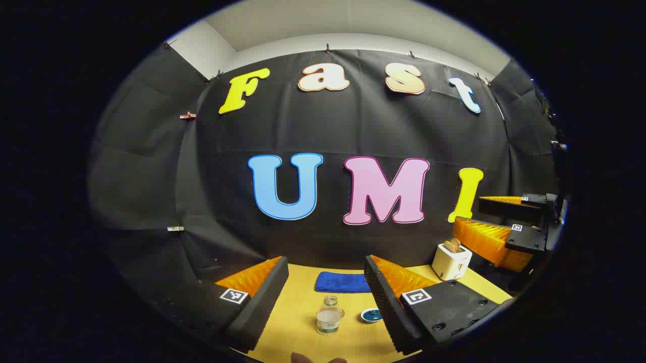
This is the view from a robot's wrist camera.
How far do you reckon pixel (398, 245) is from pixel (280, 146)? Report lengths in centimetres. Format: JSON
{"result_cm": 71.1}
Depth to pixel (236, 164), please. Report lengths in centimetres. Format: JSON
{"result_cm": 67.0}
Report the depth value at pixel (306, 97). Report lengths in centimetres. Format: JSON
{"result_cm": 61.0}
